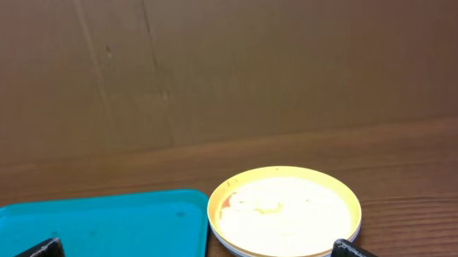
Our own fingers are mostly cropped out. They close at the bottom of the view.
the teal tray at x=133, y=235 side-to-side offset from the gripper axis	left: 9.1 centimetres
